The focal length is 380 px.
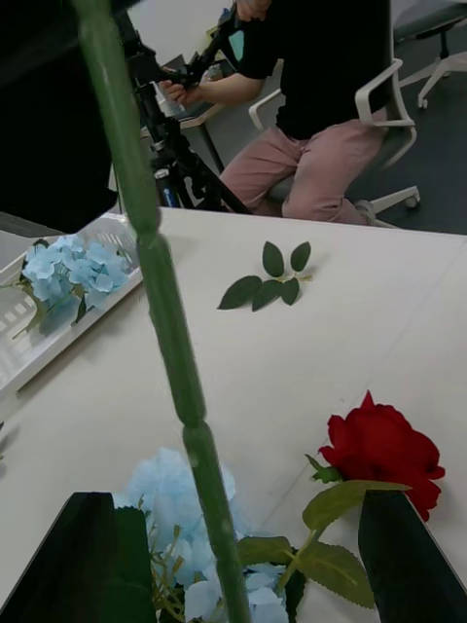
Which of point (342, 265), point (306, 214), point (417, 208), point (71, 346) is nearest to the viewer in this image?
point (342, 265)

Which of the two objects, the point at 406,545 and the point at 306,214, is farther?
the point at 306,214

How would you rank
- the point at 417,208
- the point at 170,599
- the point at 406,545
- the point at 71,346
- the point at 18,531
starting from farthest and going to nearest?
the point at 417,208 → the point at 71,346 → the point at 18,531 → the point at 170,599 → the point at 406,545

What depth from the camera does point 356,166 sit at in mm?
1248

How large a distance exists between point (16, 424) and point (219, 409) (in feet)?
1.12

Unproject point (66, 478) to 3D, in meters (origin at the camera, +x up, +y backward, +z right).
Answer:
(-0.195, -0.445, -0.190)

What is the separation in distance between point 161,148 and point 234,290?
637 mm

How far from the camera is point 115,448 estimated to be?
0.45 metres

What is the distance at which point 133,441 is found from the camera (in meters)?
0.44

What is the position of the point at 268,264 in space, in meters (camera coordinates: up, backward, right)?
(0.070, -0.552, 0.057)

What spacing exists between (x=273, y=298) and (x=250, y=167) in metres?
1.02

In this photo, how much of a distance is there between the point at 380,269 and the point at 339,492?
0.31m

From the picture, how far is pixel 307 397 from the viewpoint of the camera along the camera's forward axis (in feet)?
1.27

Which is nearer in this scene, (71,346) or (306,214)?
(71,346)

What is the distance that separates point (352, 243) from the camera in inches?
21.07

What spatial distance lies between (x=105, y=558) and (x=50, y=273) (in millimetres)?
582

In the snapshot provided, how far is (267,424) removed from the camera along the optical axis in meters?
0.38

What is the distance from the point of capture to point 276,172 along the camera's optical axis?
4.569 ft

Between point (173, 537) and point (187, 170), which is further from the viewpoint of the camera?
point (187, 170)

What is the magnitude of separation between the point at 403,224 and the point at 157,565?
1.82 meters

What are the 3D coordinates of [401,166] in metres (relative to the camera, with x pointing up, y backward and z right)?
(0.813, -2.115, 0.963)

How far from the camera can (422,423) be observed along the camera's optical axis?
0.32 meters

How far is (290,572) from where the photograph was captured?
0.825ft
